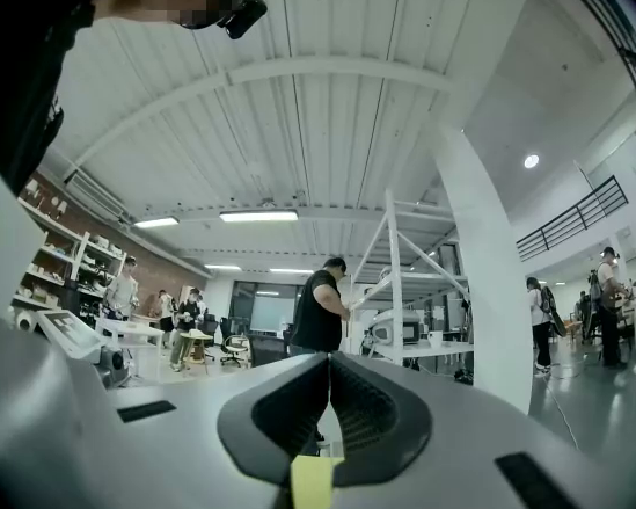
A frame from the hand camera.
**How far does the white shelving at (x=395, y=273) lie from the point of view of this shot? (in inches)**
It's about 34in away.

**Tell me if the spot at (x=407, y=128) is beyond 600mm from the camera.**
Yes

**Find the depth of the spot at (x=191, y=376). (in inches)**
89in, roughly.

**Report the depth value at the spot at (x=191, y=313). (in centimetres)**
I'd say 302cm.

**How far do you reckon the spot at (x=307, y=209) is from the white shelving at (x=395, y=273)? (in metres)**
Around 2.09m.

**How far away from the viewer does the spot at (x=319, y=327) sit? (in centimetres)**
121cm.

